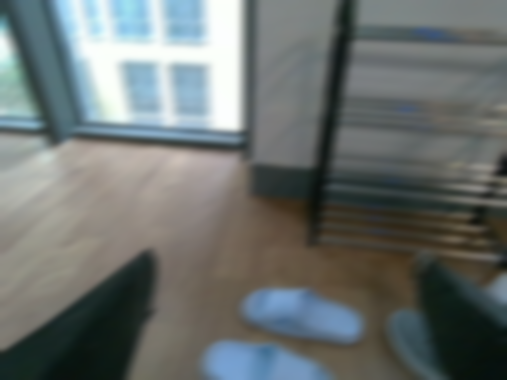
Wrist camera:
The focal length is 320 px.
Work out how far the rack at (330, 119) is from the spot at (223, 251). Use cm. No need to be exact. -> About 40 cm.
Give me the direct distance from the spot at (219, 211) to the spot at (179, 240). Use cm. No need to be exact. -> About 15 cm.
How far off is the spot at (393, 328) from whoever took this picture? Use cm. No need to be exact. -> About 59 cm.
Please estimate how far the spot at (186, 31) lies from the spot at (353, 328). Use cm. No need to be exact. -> About 137 cm.
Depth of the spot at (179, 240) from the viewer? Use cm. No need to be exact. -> About 81 cm.
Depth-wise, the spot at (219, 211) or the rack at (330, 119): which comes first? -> The rack at (330, 119).
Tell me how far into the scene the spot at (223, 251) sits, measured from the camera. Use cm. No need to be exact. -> About 78 cm.
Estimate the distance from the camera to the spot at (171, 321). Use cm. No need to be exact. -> About 62 cm.
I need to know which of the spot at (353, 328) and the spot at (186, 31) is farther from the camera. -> The spot at (186, 31).
